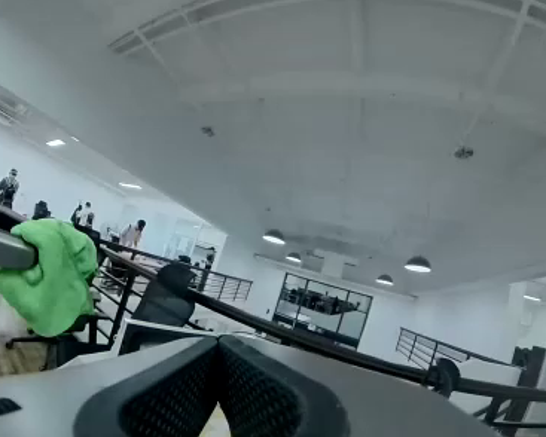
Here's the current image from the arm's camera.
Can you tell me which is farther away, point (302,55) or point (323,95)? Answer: point (323,95)
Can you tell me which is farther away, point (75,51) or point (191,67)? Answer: point (191,67)
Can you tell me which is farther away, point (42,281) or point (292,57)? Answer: point (292,57)
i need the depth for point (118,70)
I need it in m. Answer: 2.4
